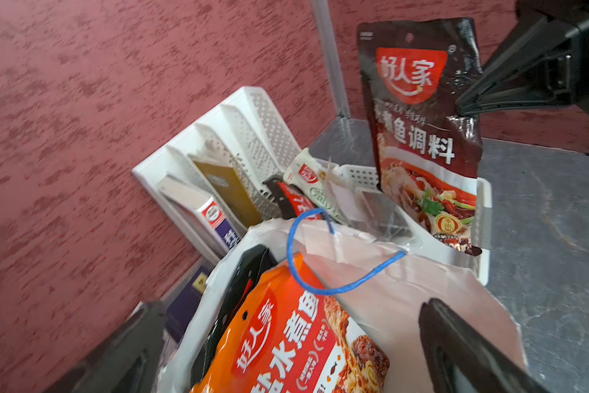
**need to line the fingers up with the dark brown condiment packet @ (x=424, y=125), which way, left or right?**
right

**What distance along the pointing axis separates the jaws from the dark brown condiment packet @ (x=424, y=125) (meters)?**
0.188 m

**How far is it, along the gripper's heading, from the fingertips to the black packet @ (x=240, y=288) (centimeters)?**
14.3 cm

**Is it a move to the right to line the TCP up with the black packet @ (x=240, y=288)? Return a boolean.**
false

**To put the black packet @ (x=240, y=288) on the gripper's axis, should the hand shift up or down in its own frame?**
down

